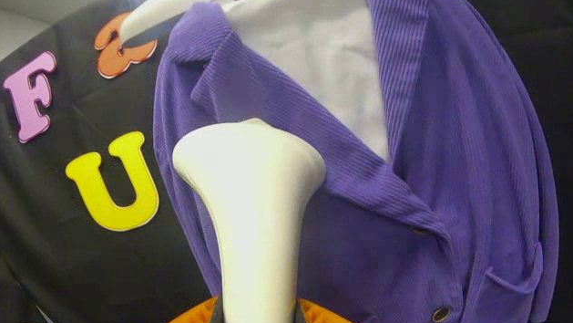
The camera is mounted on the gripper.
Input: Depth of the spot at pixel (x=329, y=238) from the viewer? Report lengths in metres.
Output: 0.228 m
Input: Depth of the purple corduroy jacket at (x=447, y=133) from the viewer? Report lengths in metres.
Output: 0.219 m
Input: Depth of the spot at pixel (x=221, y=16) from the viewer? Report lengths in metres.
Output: 0.209 m
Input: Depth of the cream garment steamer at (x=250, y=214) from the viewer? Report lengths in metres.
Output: 0.127 m
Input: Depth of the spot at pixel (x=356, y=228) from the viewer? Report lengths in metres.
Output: 0.225 m
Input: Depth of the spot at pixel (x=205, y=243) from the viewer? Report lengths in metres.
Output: 0.238 m
